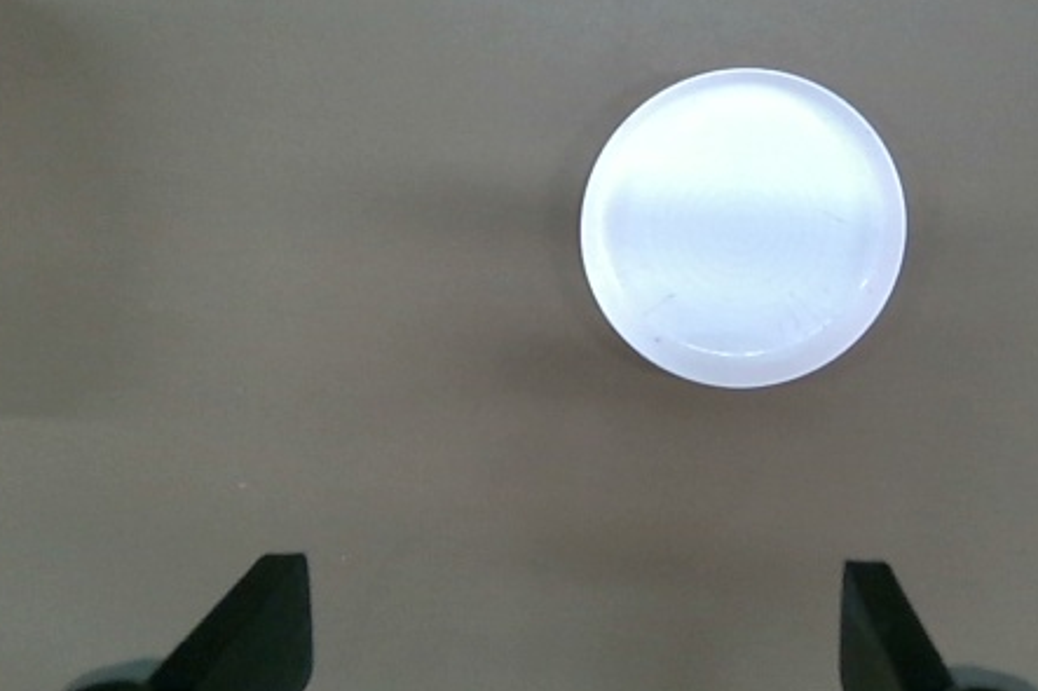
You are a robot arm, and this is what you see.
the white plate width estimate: 184mm.
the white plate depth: 525mm.
